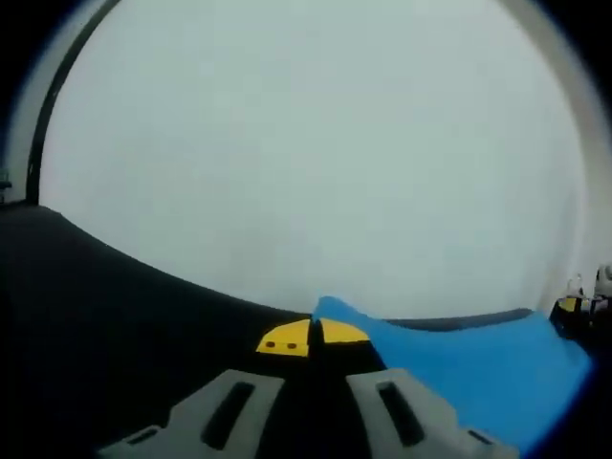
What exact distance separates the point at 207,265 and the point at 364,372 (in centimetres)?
16.7

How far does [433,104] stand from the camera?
5.98 inches

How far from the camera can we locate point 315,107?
15.3 cm

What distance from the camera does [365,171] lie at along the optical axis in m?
0.166

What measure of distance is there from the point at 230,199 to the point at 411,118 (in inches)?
7.33

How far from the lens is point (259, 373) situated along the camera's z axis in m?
0.063

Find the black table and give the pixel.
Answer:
(115, 324)

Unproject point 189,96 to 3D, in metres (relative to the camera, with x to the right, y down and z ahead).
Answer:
(-0.121, -0.135, 0.142)

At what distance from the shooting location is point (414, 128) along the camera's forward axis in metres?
0.158

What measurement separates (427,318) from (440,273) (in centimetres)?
5.8

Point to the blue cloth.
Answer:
(478, 368)

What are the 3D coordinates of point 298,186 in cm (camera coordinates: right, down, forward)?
(-1.0, -3.7, 16.8)

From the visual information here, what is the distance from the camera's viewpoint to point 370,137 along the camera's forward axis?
0.524 feet

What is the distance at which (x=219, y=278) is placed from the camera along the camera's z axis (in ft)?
0.585

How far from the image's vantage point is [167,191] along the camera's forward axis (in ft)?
0.529

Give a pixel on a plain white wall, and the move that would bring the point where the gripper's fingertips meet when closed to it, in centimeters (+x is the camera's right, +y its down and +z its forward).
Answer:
[316, 143], offset (0.7, -12.4, 3.6)

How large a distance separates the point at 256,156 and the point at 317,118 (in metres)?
0.062

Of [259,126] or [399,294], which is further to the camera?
[399,294]
